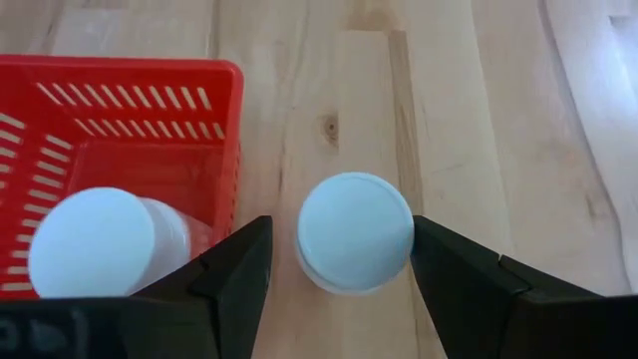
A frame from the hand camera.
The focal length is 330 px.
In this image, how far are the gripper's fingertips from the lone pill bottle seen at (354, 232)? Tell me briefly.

The lone pill bottle seen at (354, 232) lies roughly 12 millimeters from the fingertips.

